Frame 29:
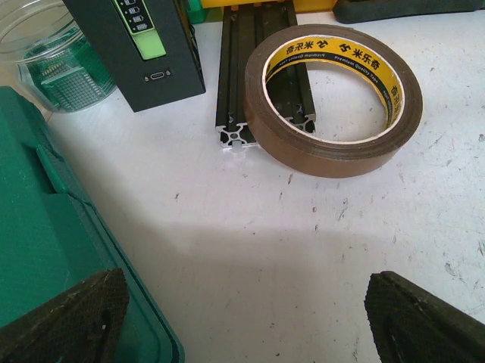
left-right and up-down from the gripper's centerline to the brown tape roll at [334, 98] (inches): 2.3 right, 1.5 up
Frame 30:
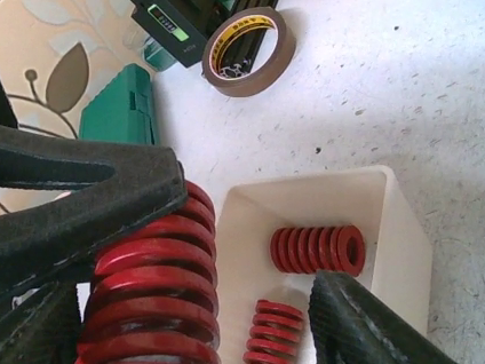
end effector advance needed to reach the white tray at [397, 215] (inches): 4.1
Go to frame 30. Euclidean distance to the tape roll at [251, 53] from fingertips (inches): 16.6
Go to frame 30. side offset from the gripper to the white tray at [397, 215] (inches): 3.9 right
